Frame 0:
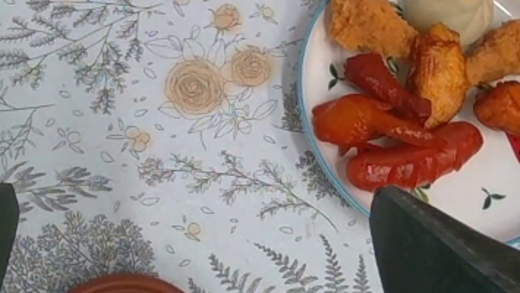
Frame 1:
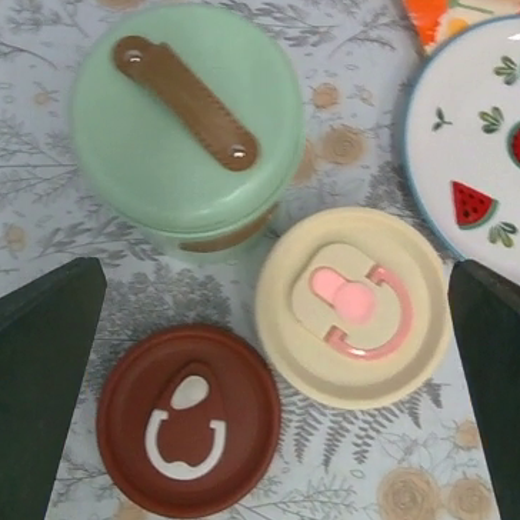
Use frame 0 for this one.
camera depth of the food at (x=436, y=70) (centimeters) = 40.5
